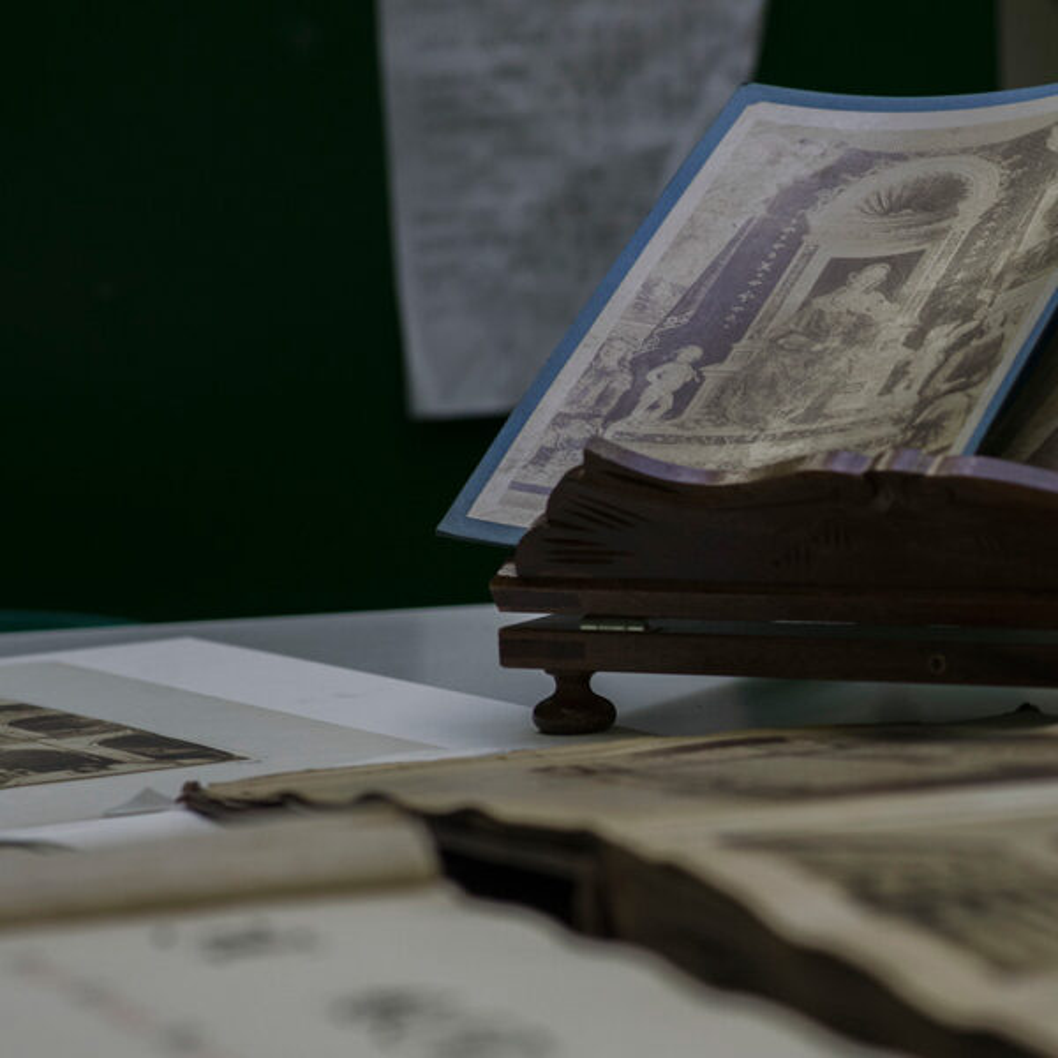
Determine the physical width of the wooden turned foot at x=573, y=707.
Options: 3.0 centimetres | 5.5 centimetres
3.0 centimetres

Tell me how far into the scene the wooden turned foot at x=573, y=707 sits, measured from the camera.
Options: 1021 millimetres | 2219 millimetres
1021 millimetres

